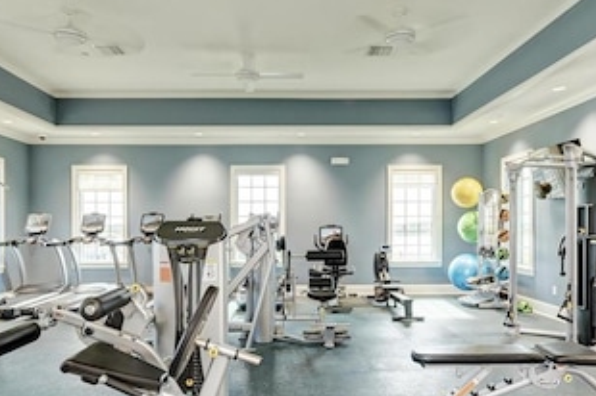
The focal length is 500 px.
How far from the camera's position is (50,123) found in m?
7.30

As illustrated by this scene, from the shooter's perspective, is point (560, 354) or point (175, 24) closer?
point (560, 354)

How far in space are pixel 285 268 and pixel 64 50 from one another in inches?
137

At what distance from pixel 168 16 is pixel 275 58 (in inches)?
62.3

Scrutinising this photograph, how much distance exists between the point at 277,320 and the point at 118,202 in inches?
149

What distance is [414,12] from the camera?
15.6 feet

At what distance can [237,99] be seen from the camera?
7.56m

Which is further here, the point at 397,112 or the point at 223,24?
the point at 397,112

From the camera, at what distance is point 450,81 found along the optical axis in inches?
280

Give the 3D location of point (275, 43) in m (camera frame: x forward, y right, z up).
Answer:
(5.56, -0.25, 1.69)

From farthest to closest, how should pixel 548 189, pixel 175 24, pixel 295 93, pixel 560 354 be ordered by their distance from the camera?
1. pixel 295 93
2. pixel 548 189
3. pixel 175 24
4. pixel 560 354

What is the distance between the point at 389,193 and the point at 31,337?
688 cm

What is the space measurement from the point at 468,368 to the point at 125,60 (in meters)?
5.22

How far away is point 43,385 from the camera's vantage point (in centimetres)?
362

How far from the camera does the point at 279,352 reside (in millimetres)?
4553

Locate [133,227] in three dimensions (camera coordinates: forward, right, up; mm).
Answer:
(8186, -2735, -512)

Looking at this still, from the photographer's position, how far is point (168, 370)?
96.9 inches

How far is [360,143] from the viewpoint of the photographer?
27.6 feet

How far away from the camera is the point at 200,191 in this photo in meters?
8.27

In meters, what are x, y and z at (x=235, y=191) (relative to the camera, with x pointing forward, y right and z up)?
(8.31, -1.06, 0.09)

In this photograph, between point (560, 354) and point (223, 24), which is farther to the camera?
point (223, 24)

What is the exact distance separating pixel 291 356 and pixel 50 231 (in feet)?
18.1

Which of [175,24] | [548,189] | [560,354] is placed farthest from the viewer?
[548,189]
